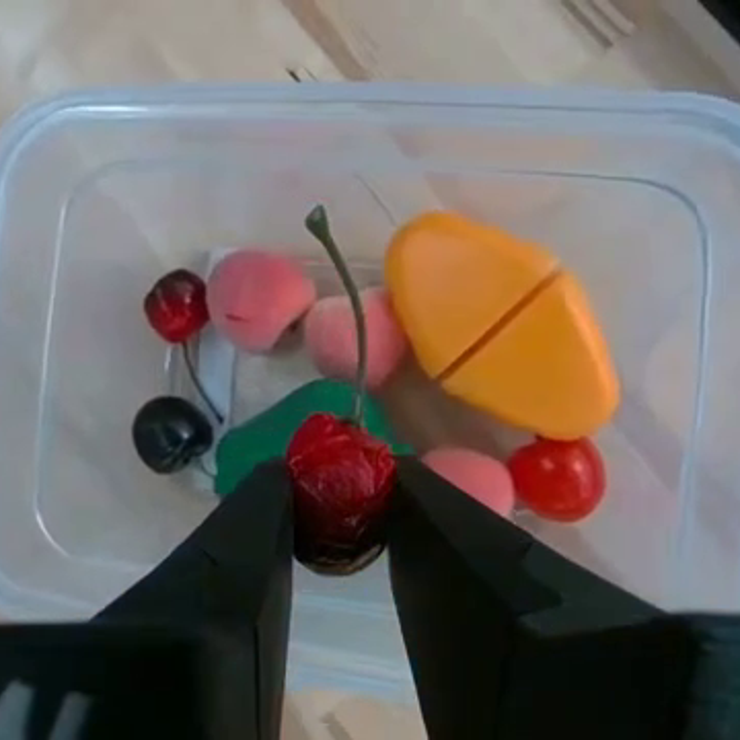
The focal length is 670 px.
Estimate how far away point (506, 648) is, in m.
0.060
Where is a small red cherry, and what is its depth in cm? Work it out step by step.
Position in the image: (340, 461)
Endpoints: (340, 420), (340, 574)
Size in the image = 574 - 420 = 154 px
Real size: about 2.4 cm
Distance = focal length * real size / size in the image = 670 * 2.4 / 154 = 10.4 cm
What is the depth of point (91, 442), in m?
0.239
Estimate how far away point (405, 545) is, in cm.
8.9
